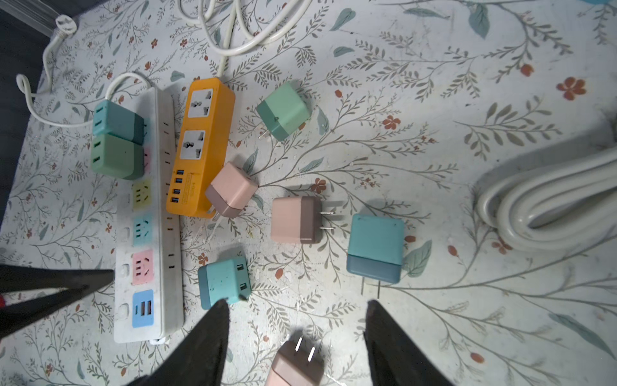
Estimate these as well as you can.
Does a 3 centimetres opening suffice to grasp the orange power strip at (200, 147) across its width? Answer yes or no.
no
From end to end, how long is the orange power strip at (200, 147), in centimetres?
It comes to about 15.7 centimetres.
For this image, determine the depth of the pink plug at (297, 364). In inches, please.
Its depth is about 7.2 inches.
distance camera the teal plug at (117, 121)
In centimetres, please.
26.6 centimetres from the camera.
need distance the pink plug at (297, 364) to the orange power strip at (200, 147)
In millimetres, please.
It's about 228 millimetres.
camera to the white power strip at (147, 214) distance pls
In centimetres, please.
26.8 centimetres or so.
